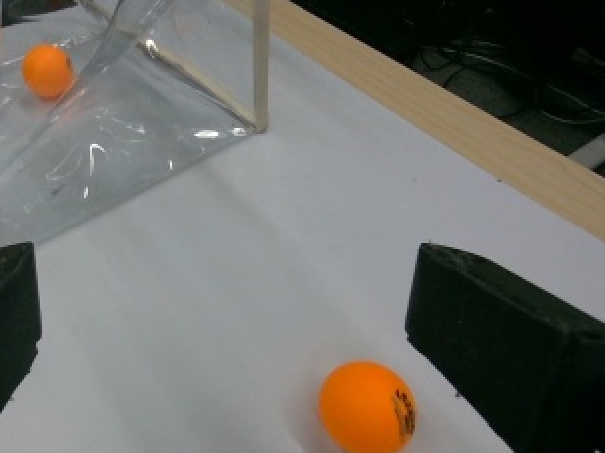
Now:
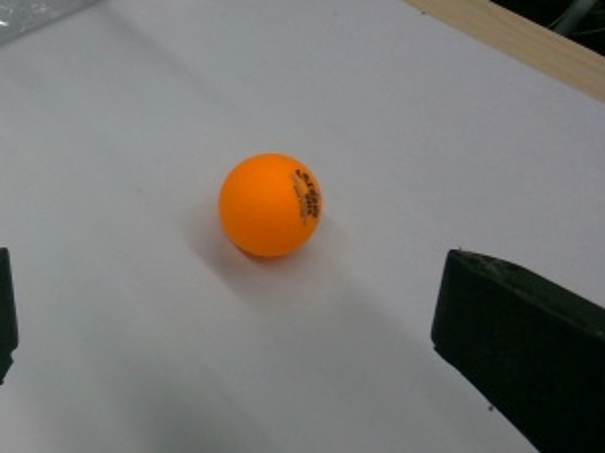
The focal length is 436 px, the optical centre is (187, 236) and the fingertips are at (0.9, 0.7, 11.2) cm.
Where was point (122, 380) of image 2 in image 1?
out of view
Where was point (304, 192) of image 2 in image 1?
[403, 413]
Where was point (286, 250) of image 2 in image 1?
out of view
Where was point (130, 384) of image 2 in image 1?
out of view
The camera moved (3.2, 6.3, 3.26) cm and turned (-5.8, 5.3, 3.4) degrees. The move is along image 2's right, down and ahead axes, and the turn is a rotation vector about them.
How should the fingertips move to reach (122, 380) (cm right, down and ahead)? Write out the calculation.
In image 1: out of view, so can't triangulate
Depth: about 15.1 cm
Right of the camera = (x - centre x) * depth / focal length = (122 - 187) * 15.1 / 436 = -2.3 cm
Down from the camera = (y - centre y) * depth / focal length = (380 - 236) * 15.1 / 436 = 5.0 cm
Offset = (right, down, depth) - fingertips = (-2.3, 5.0, 15.1) - (0.9, 0.7, 11.2) = (-3.2, 4.3, 3.9) cm
Between the fingers? no
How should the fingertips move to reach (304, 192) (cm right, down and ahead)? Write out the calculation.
In image 1: (403, 413)
Lens distortion: small
With the camera's turn undone = (403, 413) rotated by (5.8, -5.3, -3.4) degrees = (357, 347)
Shift in y = 347 - 192 = 155 px
Pixels from centre = 347 - 236 = 111 px
Depth = (focal length * move down - pixels from centre * move ahead) / shift = (436 * 6.3 - 111 * 3.26) / 155 = (2746.8 - 361.86) / 155 = 2384.94 / 155 = 15.4 cm
Right of the camera = (x - centre x) * depth / focal length = (304 - 187) * 15.4 / 436 = 4.1 cm
Down from the camera = (y - centre y) * depth / focal length = (192 - 236) * 15.4 / 436 = -1.6 cm
Offset = (right, down, depth) - fingertips = (4.1, -1.6, 15.4) - (0.9, 0.7, 11.2) = (3.2, -2.3, 4.2) cm
Between the fingers? no
